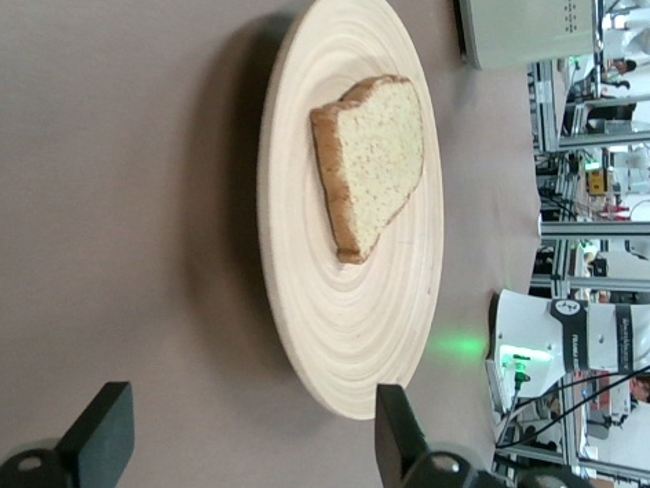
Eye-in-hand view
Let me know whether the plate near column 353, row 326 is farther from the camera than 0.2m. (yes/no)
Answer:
yes
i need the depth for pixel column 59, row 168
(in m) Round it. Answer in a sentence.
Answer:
Looking through the camera, pixel column 59, row 168 is about 0.21m away.
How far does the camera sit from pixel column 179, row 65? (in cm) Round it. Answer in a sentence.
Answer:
The range from the camera to pixel column 179, row 65 is 27cm.
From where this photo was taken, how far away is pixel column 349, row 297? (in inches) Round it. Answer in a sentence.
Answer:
The camera is separated from pixel column 349, row 297 by 16in.
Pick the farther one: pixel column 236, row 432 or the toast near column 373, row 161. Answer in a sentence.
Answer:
When pixel column 236, row 432 and the toast near column 373, row 161 are compared by camera distance, the farther is the toast near column 373, row 161.
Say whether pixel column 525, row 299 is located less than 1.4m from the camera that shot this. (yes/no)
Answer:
yes
